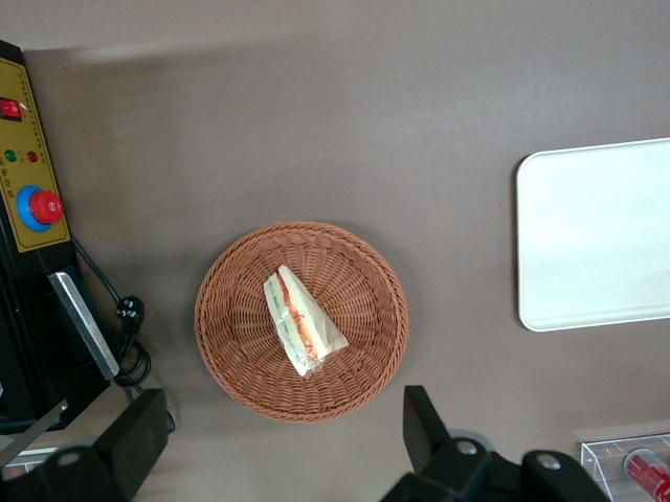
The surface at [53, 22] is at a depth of 529 mm.
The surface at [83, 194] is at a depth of 572 mm.
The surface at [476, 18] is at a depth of 531 mm.
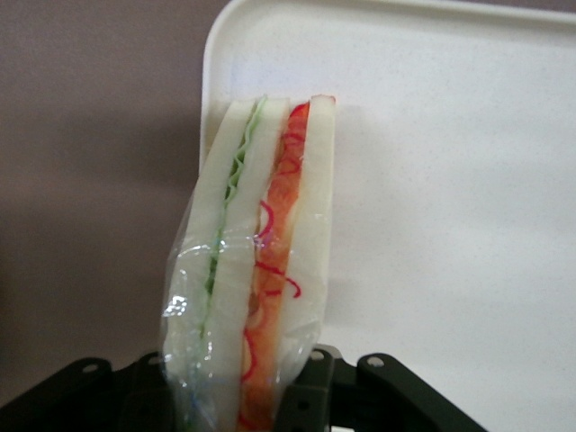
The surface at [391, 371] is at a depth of 110 mm.
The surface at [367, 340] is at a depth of 206 mm.
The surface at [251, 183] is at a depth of 123 mm.
